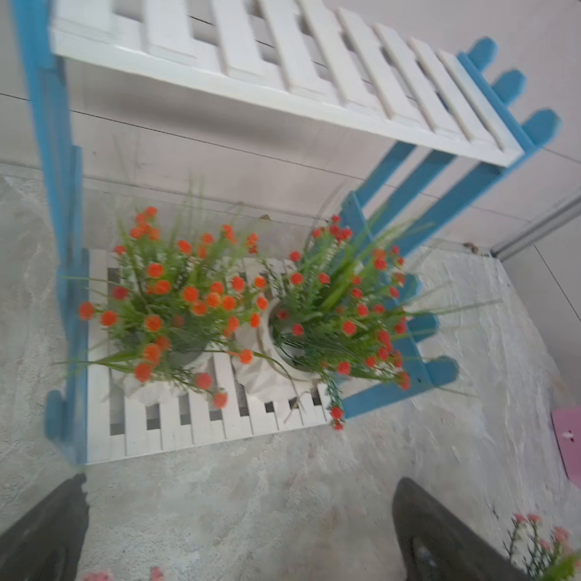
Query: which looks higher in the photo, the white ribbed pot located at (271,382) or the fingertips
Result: the white ribbed pot located at (271,382)
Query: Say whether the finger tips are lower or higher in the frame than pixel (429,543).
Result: higher
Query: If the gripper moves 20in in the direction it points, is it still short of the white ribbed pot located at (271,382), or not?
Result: no
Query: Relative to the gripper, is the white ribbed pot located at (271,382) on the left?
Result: no
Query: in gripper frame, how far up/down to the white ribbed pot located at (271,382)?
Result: down 5.0in
